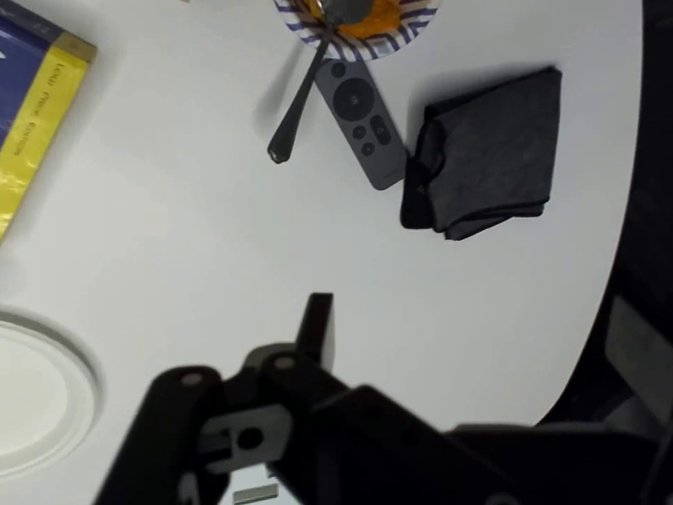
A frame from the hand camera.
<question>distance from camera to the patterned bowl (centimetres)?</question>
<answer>41.7cm</answer>
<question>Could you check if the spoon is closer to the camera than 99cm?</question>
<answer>yes</answer>
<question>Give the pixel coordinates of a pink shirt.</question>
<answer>I'd need a view that shows the pink shirt, and this one doesn't.</answer>
